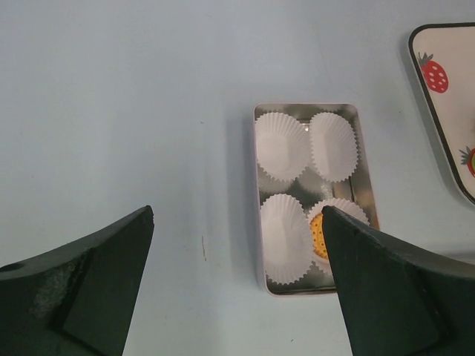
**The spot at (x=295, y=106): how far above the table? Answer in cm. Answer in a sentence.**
Its height is 3.5 centimeters.

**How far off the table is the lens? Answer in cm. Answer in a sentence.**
It's 30.8 centimeters up.

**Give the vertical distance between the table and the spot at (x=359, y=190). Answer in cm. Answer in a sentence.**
It's 2.5 centimeters up.

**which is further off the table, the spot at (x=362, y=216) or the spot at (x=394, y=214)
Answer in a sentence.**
The spot at (x=362, y=216) is higher.

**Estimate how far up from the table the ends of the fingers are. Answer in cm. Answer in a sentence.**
The tips are 16.0 centimeters up.

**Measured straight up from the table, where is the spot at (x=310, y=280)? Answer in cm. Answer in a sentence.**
Its height is 1.6 centimeters.

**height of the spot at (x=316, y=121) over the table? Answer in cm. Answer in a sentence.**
It's 3.0 centimeters up.

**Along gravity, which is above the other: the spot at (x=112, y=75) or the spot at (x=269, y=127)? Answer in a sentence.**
It's the spot at (x=269, y=127).

